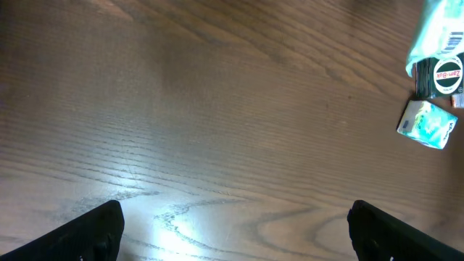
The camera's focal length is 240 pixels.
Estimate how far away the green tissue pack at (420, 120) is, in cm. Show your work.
True span ≈ 8.0 cm
Edges: (403, 112), (449, 134)
Span in pixels = sqrt((449 - 403)^2 + (134 - 112)^2) = 51 px
Depth = focal length * true span / span in pixels = 240 * 8.0 / 51 = 37.6 cm
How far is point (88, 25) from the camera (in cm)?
23.5
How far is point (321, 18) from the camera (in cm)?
30.2
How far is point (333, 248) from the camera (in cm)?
36.2
